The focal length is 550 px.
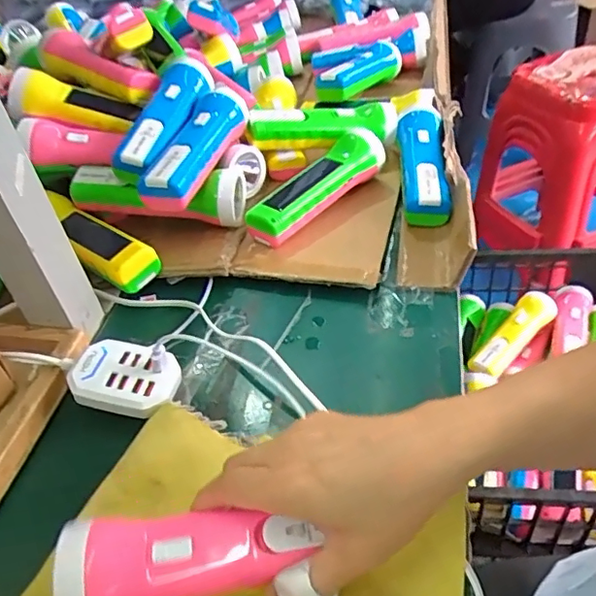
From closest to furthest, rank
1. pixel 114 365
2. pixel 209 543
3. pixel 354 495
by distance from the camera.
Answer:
pixel 354 495
pixel 209 543
pixel 114 365

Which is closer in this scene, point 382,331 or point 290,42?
point 382,331

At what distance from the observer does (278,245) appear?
51.2 centimetres

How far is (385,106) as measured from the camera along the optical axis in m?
0.62

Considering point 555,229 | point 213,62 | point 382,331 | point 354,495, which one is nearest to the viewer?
point 354,495

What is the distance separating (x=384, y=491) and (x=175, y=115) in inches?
16.07

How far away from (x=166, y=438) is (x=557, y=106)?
119.2cm

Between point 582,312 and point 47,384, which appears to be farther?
point 582,312

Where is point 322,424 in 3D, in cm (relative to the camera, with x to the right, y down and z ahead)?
(1.3, 6.7, 29.3)

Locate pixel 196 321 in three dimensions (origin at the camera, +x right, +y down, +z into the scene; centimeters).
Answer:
(-8.5, 2.0, 46.6)

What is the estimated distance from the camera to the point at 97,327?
482 millimetres

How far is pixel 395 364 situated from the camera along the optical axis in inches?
16.38

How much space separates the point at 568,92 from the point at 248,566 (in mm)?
1267

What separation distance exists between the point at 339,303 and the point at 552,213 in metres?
1.05

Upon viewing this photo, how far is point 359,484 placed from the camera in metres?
0.26

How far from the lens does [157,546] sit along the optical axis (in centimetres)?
27.8

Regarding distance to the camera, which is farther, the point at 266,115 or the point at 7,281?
the point at 266,115

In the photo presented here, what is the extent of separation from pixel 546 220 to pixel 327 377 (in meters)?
1.13

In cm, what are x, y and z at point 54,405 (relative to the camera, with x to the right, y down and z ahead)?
(-17.3, 7.6, 39.4)

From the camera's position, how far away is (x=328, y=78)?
0.66m

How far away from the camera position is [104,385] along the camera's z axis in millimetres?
382

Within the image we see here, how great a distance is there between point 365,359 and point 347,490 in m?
0.17

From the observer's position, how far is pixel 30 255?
0.39 metres
